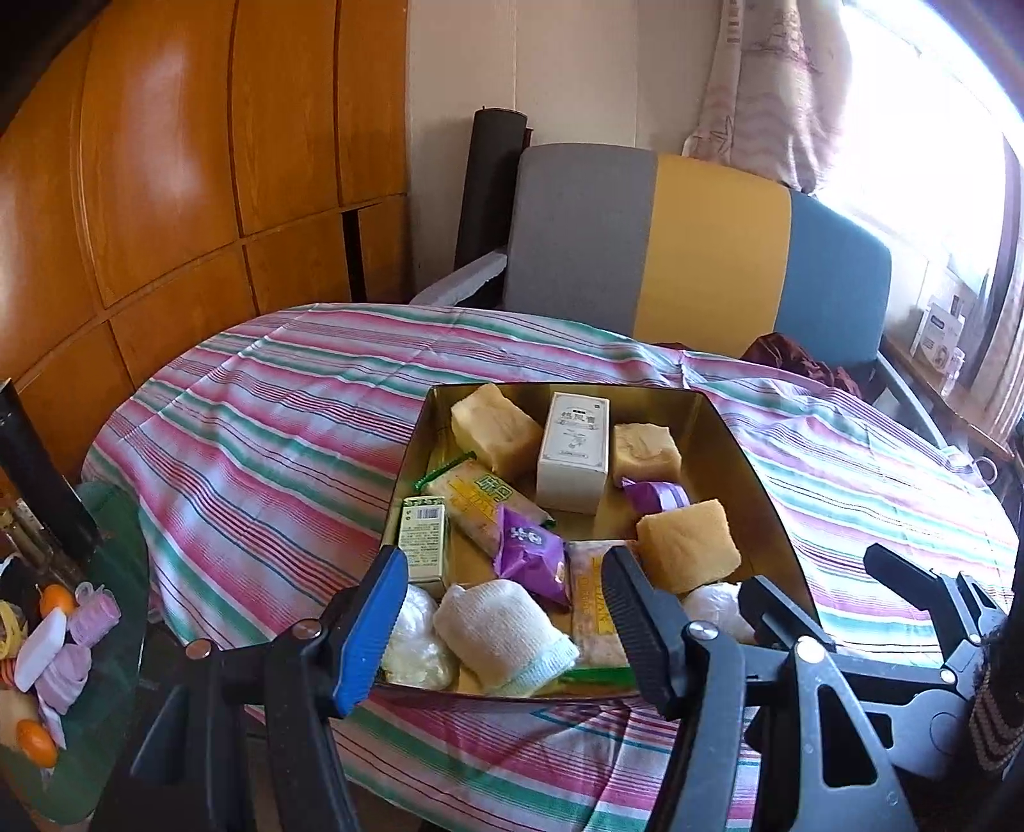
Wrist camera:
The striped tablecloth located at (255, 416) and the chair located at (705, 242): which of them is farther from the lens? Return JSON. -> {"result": "chair"}
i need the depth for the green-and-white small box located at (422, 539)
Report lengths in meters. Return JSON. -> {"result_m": 0.249}
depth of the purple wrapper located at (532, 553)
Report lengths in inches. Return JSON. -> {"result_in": 9.0}
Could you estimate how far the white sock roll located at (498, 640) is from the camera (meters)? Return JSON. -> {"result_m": 0.184}
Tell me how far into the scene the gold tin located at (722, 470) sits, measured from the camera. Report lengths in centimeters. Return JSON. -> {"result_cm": 31.6}
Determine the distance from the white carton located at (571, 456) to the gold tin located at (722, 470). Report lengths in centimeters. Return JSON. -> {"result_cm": 15.1}
